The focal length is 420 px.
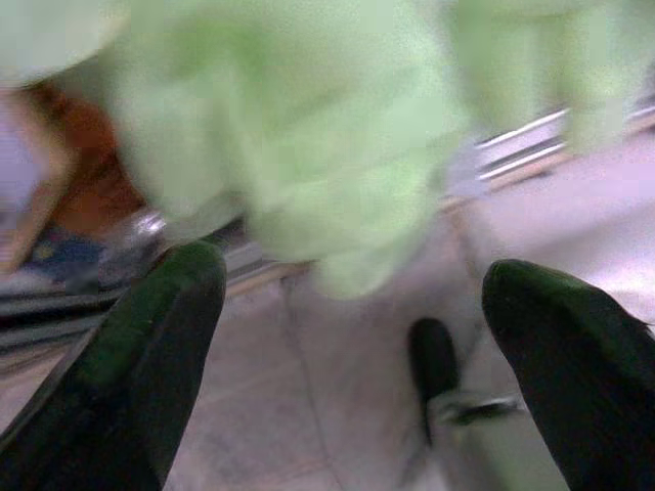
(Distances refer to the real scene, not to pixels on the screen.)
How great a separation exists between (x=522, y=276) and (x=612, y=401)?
0.102 feet

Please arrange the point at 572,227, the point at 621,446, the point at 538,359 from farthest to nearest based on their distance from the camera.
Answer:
1. the point at 572,227
2. the point at 538,359
3. the point at 621,446

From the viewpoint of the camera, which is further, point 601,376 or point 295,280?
point 295,280

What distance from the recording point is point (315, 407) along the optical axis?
2.188 ft

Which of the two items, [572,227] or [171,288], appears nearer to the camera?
[171,288]

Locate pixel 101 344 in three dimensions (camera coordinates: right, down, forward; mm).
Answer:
(-33, 14, 61)

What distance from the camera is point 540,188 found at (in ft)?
2.00

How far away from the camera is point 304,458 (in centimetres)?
66.6

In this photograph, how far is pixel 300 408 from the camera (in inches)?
26.52

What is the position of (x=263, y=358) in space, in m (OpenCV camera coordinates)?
(-0.107, 0.186, 0.692)

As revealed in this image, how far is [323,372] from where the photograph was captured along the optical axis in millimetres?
666

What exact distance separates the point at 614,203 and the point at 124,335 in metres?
0.69

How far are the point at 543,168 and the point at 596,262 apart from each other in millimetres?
152

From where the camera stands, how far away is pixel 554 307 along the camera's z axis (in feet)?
0.24

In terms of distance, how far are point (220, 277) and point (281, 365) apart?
0.62 meters

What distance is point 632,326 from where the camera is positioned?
0.213 feet

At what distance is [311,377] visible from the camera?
0.67m
